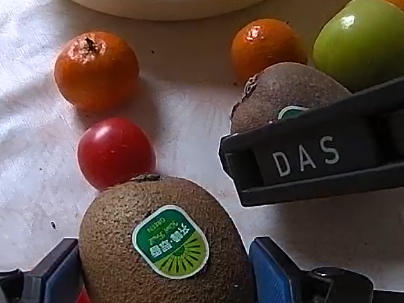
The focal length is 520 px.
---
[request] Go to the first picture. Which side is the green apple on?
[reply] right
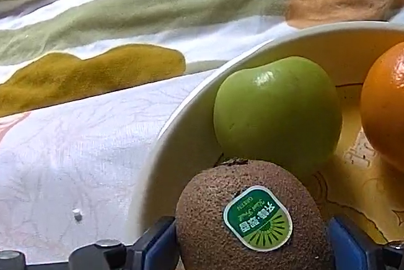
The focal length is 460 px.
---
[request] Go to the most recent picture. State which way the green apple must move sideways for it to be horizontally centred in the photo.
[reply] left
